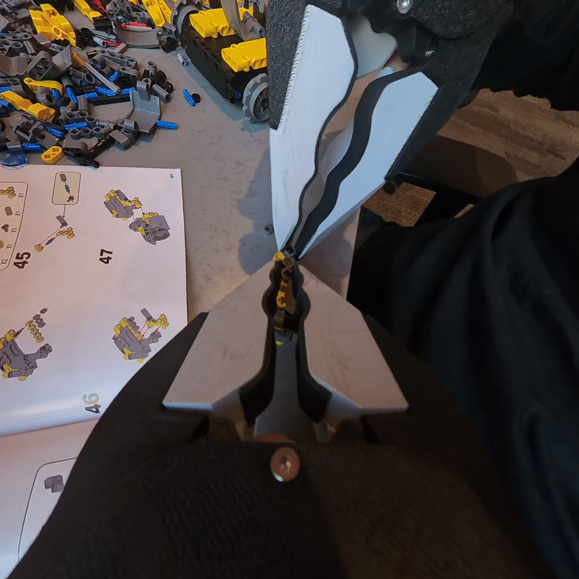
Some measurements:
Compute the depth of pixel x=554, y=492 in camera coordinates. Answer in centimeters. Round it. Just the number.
12

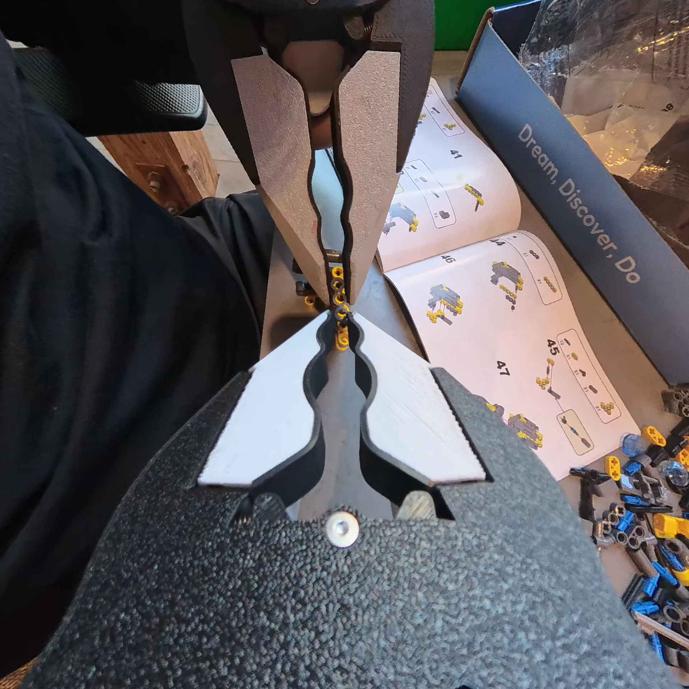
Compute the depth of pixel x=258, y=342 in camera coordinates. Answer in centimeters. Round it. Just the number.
27

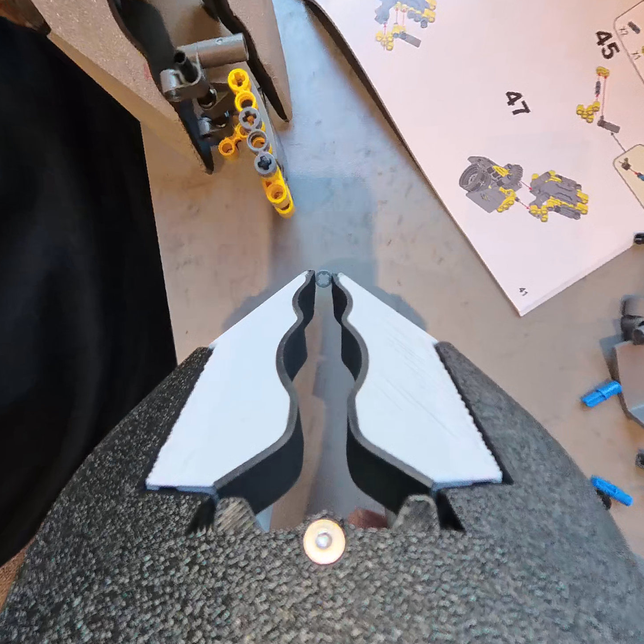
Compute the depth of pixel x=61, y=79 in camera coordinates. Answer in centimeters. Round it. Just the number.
19

